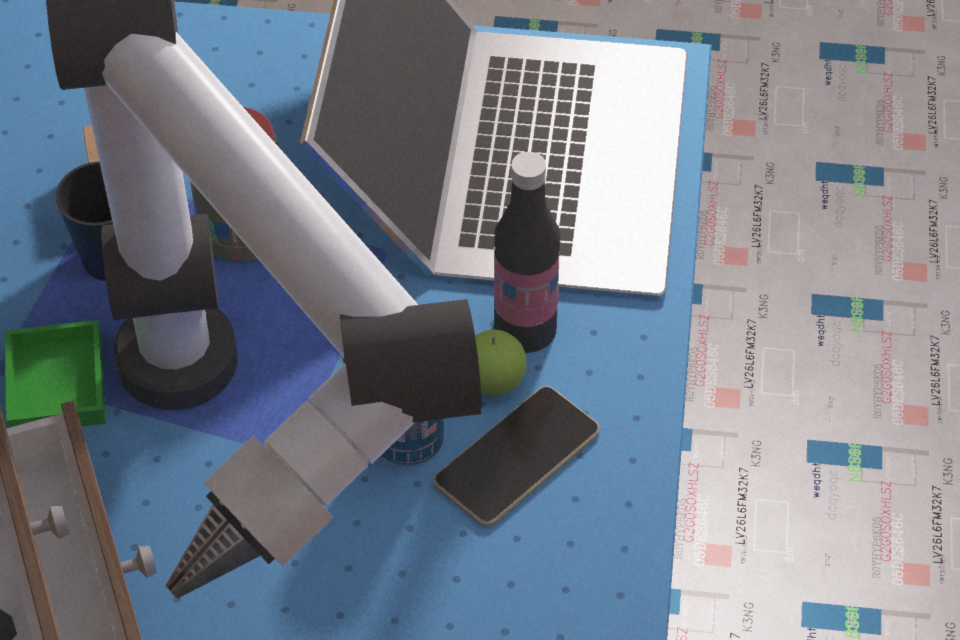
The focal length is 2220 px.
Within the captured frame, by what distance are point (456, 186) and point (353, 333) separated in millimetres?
656

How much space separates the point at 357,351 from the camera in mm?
1578

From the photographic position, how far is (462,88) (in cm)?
230.0

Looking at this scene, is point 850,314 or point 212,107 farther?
point 850,314

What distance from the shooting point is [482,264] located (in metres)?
2.159

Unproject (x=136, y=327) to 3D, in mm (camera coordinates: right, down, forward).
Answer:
(-313, 7, 2030)

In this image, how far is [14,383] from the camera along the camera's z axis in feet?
6.823

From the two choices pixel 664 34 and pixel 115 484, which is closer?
pixel 115 484

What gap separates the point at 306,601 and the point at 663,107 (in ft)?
2.212

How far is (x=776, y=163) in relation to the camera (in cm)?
328.5

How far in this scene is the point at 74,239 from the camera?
211.9cm

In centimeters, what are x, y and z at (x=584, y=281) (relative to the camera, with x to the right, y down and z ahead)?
(10.1, -3.7, 214.5)

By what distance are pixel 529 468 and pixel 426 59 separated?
0.474m

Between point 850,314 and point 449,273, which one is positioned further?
point 850,314

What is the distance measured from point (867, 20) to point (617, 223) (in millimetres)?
1414

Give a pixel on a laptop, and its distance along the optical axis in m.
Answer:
(485,102), 2.293 m

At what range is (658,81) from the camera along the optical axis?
2.313 m

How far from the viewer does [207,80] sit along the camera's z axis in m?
1.676

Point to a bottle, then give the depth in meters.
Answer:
(527,259), 1.999 meters
